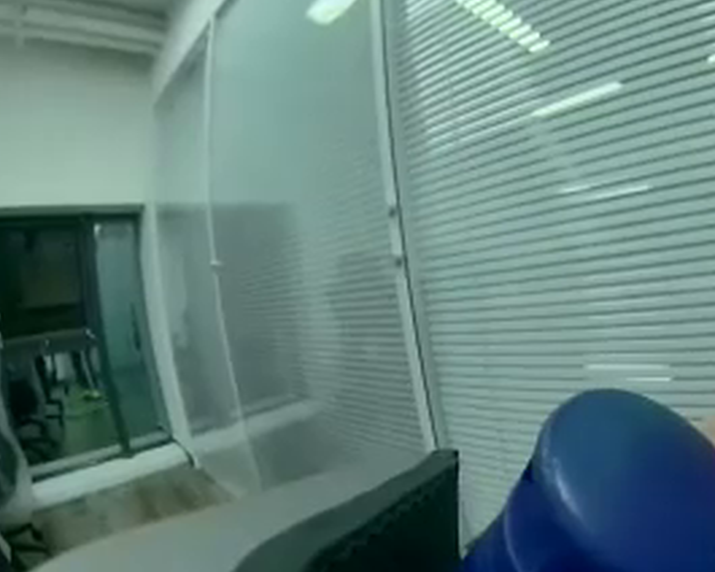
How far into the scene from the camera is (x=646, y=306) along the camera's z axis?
1.687ft

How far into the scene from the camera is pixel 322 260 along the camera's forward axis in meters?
1.208

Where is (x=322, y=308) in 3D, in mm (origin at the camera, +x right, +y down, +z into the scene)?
(-101, 66, 1241)

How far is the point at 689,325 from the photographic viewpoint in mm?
460

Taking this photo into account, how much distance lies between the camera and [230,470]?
2.343 meters

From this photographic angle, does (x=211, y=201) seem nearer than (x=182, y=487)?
Yes

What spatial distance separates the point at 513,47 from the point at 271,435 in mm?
1629

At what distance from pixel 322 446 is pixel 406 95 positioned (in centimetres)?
109.7

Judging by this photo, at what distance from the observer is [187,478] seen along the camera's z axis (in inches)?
111.28

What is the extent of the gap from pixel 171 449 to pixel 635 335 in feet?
11.641

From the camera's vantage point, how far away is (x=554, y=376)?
0.666m

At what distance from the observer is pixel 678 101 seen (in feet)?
1.407

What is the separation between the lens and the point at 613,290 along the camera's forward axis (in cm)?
55.5

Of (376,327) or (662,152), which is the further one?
(376,327)

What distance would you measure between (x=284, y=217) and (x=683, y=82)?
118.0cm

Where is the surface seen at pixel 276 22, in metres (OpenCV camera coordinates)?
(-0.350, -0.920, 1.395)

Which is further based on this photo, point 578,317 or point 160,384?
point 160,384

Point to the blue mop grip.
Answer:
(608, 516)
